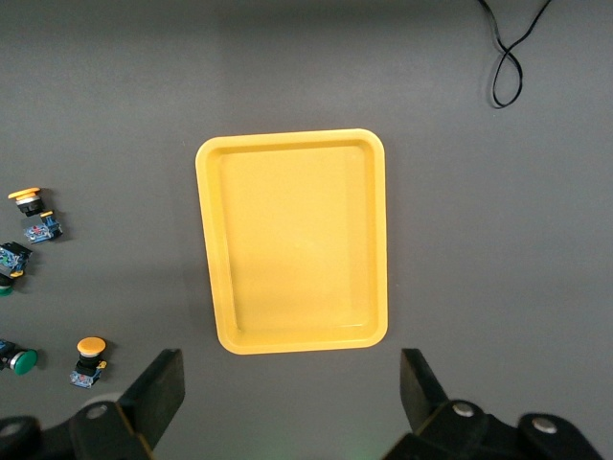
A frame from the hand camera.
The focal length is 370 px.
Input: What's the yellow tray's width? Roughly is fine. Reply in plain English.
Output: roughly 26 cm
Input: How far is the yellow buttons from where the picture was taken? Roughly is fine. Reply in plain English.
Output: The camera is 54 cm from the yellow buttons.
